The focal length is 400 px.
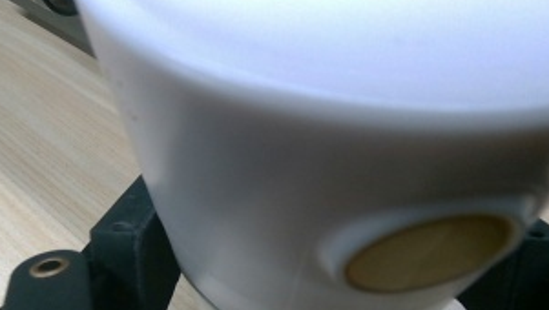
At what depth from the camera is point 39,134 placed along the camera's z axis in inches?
6.51

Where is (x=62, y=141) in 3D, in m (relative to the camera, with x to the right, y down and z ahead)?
(-0.087, -0.006, 0.162)

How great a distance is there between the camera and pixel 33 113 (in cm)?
17.3

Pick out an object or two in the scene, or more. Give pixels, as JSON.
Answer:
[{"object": "jar", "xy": [321, 108]}]

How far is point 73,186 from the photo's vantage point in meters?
0.15

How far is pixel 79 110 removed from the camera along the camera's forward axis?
0.17 meters

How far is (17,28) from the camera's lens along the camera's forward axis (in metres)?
0.22

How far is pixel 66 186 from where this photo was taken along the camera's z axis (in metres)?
0.15

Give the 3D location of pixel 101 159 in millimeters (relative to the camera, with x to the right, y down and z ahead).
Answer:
(-69, 2, 156)

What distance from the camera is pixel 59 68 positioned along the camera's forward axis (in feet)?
0.63

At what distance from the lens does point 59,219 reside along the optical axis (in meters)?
0.14
